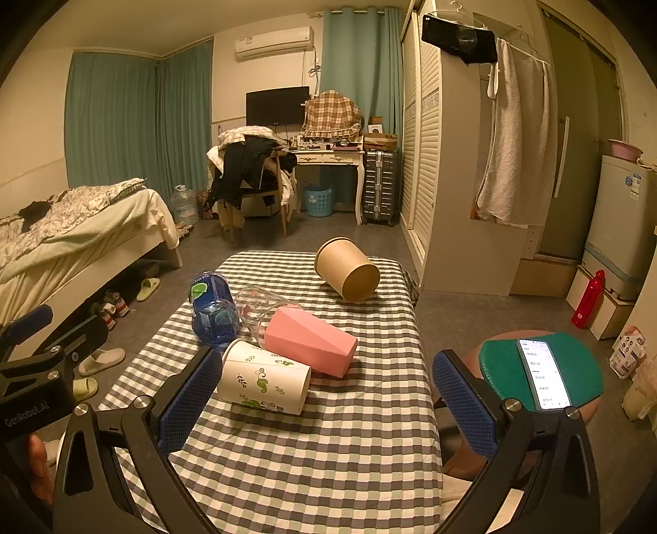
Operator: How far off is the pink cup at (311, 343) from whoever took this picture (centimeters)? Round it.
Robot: 27 centimeters
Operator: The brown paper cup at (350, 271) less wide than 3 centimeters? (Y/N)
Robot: N
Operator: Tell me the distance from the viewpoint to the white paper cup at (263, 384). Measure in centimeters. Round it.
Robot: 21 centimeters
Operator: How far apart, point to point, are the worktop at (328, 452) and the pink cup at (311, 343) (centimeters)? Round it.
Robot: 12 centimeters
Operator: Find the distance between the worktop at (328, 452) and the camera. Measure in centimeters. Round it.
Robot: 20 centimeters
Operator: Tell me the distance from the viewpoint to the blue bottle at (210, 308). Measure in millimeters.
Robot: 303 millimeters
